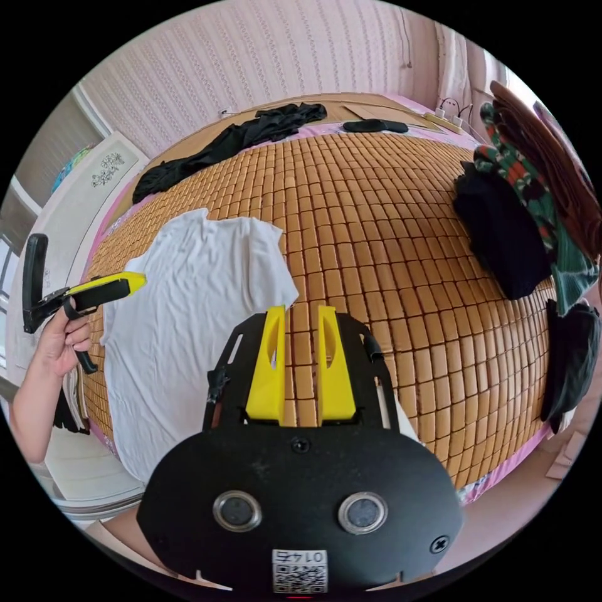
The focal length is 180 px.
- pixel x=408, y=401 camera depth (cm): 17
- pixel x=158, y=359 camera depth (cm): 25
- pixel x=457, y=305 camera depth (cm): 19
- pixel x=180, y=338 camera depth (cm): 25
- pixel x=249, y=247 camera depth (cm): 26
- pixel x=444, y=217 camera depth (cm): 24
